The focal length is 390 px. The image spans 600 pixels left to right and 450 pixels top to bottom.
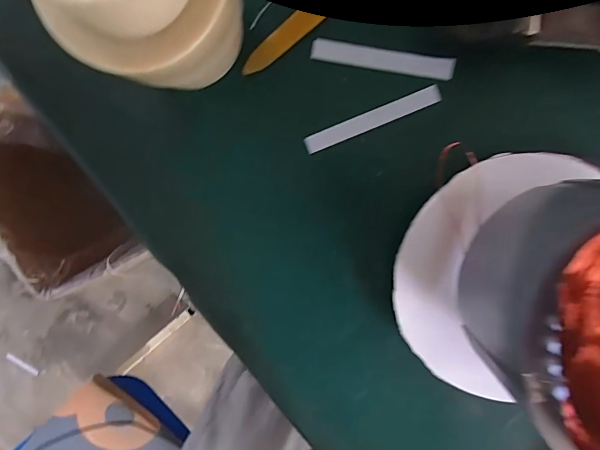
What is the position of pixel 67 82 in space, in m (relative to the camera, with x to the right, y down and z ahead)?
(-0.193, -0.118, 0.326)

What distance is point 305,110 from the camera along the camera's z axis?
1.055 ft

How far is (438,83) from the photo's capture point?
0.311 m

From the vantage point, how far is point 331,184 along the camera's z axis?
32.6 centimetres

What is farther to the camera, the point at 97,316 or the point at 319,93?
the point at 97,316

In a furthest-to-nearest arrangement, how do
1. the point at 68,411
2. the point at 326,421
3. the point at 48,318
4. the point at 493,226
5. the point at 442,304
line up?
1. the point at 48,318
2. the point at 68,411
3. the point at 326,421
4. the point at 442,304
5. the point at 493,226

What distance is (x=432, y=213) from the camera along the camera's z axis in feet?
0.983

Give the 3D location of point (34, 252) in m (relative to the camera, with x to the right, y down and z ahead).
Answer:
(-0.472, 0.050, 0.699)

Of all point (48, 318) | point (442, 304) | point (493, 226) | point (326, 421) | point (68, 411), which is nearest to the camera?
point (493, 226)

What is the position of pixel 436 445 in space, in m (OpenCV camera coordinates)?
(0.121, 0.195, 0.348)

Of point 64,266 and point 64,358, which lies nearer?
point 64,266

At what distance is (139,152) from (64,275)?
1.601 ft

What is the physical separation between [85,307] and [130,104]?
1.017 meters

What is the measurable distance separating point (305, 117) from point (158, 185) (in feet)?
0.465

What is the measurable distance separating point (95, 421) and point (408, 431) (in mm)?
574

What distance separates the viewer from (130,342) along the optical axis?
1.101m

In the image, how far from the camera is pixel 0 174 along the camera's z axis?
71.4cm

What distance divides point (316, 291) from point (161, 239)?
5.74 inches

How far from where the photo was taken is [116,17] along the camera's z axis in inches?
7.62

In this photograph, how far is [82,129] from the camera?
33.6 cm

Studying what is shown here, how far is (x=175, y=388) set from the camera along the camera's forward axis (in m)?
1.179

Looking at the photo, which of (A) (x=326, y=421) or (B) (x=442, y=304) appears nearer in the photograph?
(B) (x=442, y=304)

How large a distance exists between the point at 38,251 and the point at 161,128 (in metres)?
0.526
